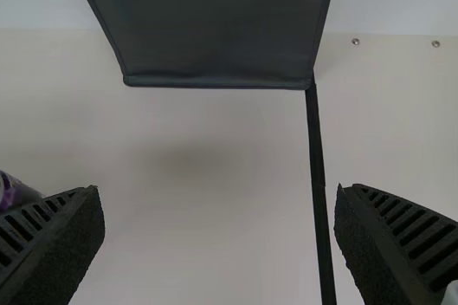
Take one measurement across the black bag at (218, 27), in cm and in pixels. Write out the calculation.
Real span ≈ 28.6 cm
Endpoints: (102, 27), (322, 27)
Apparent span = 322 - 102 = 220 px
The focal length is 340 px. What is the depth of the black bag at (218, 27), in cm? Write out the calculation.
Distance from the camera = focal length × real span / apparent span = 340 × 28.6 / 220 = 44.2 cm
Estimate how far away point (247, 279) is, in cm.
41.5
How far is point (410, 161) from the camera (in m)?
0.487
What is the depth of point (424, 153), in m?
0.493
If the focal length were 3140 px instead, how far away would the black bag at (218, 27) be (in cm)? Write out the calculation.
Distance from the camera = focal length × real span / apparent span = 3140 × 28.6 / 220 = 408.2 cm
